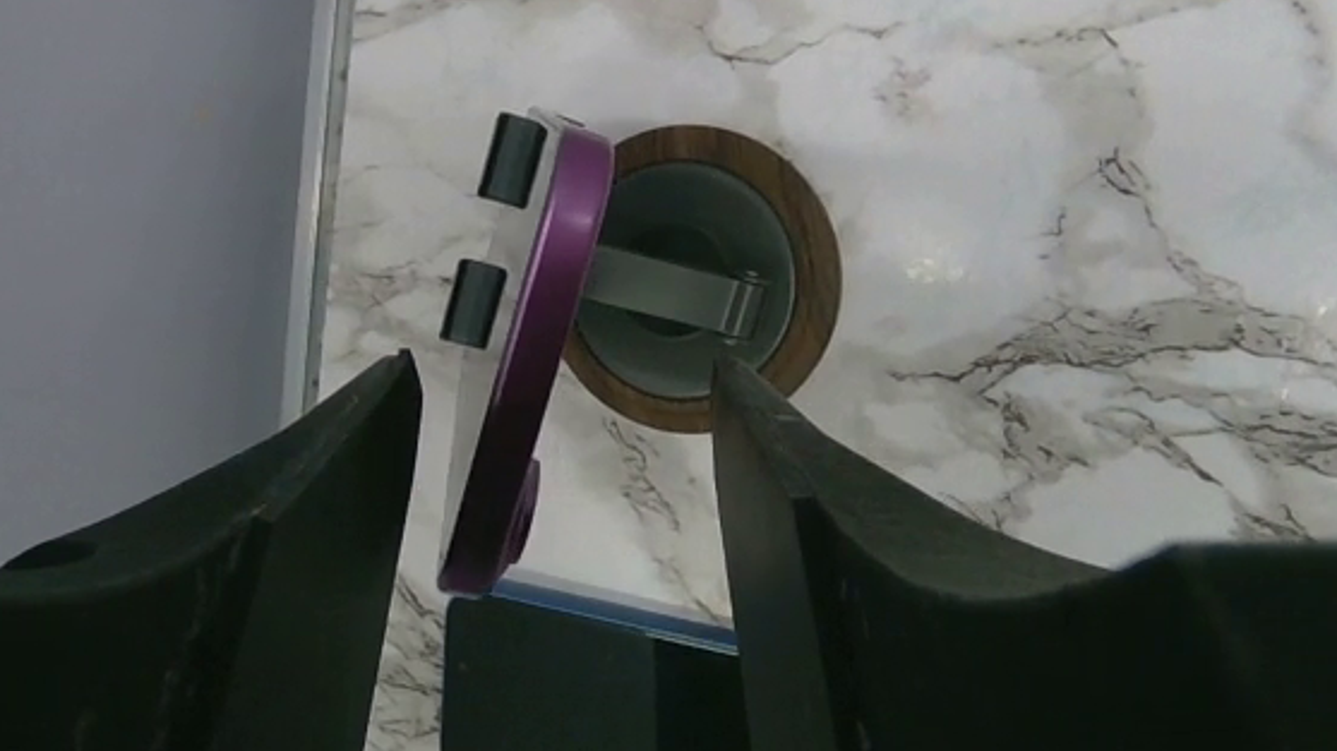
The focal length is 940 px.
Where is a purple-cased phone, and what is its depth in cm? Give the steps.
Pixel: (546, 238)
Edge pixels: (460, 592), (571, 123)
Apparent span = √((571 - 460)² + (592 - 123)²) = 482 px
Actual span ≈ 6.7 cm
Distance from the camera = focal length × actual span / apparent span = 940 × 6.7 / 482 = 13.1 cm
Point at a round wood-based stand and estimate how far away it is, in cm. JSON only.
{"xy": [706, 197], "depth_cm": 27.6}
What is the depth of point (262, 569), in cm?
8.0
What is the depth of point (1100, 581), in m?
0.038
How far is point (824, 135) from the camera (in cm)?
27.5
